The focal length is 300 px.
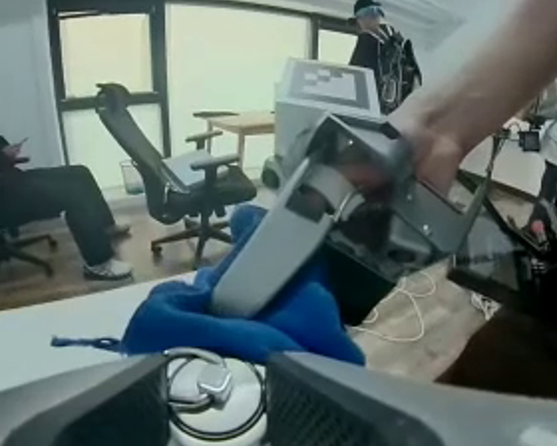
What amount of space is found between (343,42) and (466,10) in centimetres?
159.3

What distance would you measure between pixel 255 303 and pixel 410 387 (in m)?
0.08

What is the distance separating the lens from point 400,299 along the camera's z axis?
59.93 inches

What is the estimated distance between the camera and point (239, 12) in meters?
2.36

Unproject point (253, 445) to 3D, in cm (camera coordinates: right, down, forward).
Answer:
(-0.6, 8.3, 9.9)

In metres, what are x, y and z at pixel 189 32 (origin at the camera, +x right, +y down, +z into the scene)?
(-0.705, -1.641, 2.213)

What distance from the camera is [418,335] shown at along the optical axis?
4.342 ft

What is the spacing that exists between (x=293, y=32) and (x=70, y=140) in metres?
2.37

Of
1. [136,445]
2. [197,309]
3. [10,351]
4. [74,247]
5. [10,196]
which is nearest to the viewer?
[136,445]

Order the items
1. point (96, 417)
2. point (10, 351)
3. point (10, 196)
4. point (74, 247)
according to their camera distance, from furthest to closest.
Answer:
1. point (74, 247)
2. point (10, 196)
3. point (10, 351)
4. point (96, 417)

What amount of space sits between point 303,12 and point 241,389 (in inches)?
132.79

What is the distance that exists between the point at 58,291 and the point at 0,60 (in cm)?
177.1

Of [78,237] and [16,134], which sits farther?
[16,134]

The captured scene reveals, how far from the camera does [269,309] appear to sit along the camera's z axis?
14.9cm

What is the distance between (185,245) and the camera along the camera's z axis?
1821mm

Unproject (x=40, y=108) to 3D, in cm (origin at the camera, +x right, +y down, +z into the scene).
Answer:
(-178.2, -88.0, 174.0)

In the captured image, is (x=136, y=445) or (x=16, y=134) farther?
(x=16, y=134)

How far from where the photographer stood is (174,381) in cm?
10.6

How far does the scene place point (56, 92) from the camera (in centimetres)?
182.6

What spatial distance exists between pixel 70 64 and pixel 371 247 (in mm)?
2673

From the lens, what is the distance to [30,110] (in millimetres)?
1698

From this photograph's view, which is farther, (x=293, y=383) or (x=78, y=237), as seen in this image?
(x=78, y=237)

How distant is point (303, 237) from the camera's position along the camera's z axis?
5.87 inches
